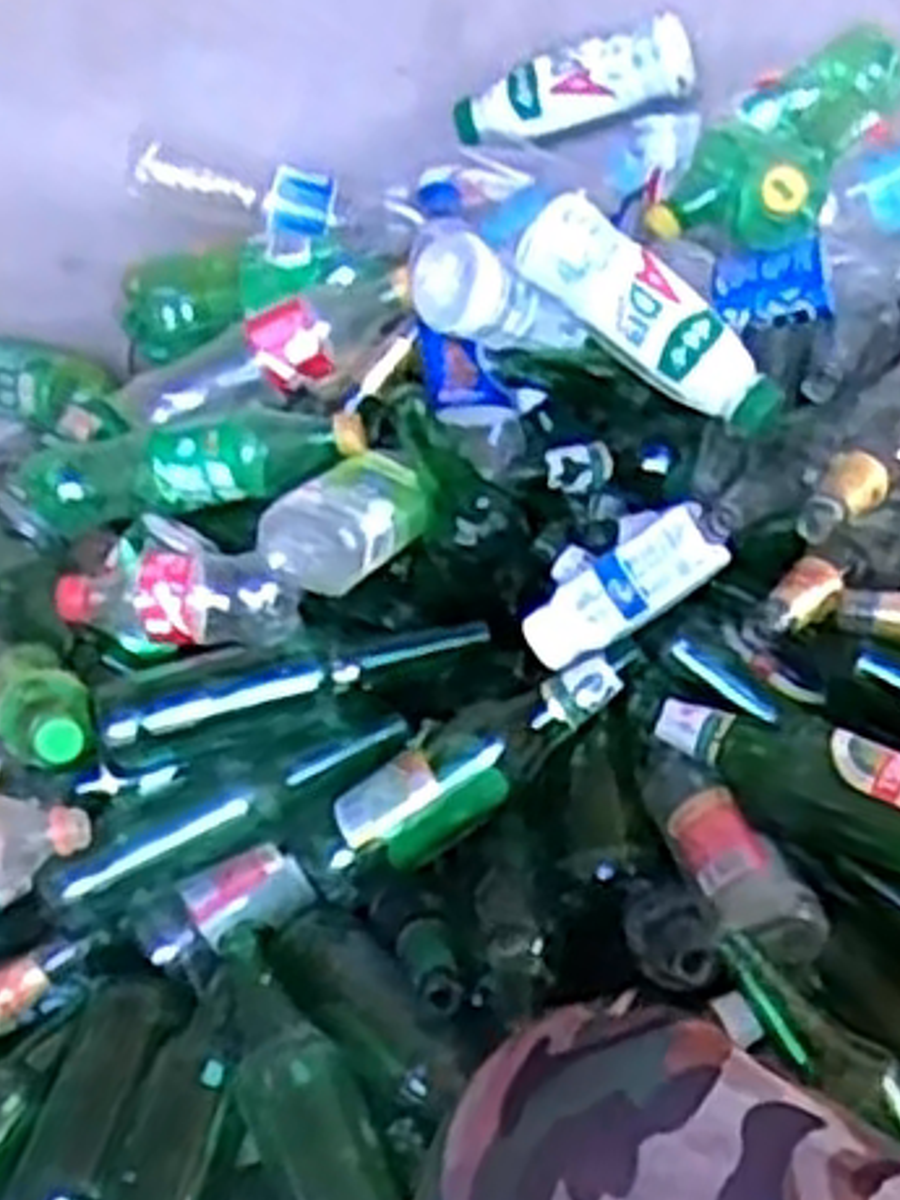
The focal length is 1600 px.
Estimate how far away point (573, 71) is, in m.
1.266
